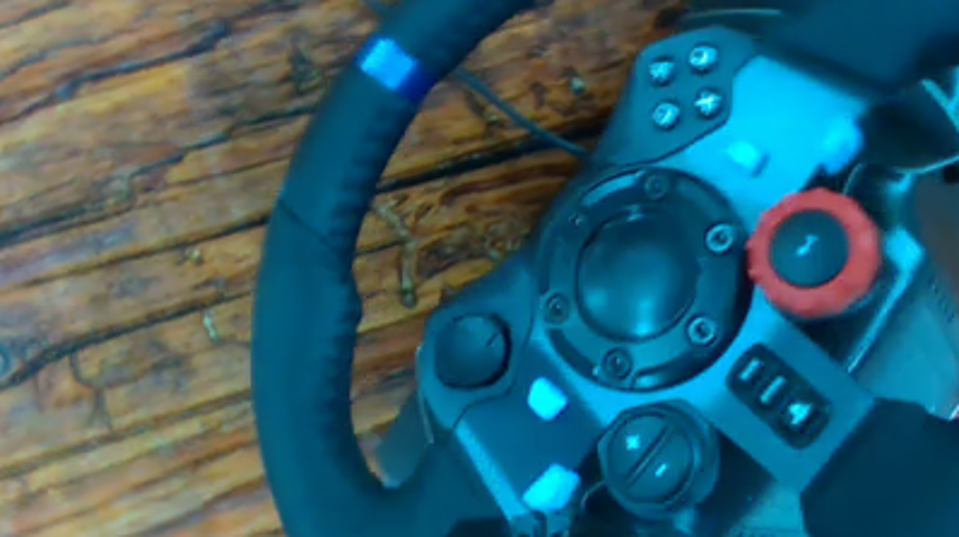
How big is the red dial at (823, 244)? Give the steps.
Actual size ≈ 3.5 cm
Endpoints: (766, 295), (864, 210)
Apparent size = sqrt((864 - 766)^2 + (295 - 210)^2) = 130 px
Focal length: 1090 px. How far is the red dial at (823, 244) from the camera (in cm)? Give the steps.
Depth = focal length * actual size / apparent size = 1090 * 3.5 / 130 = 29.3 cm
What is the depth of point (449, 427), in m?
0.344
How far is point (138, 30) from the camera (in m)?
0.444
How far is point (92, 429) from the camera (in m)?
0.475
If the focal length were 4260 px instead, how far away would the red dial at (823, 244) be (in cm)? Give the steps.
Depth = focal length * actual size / apparent size = 4260 * 3.5 / 130 = 114.7 cm
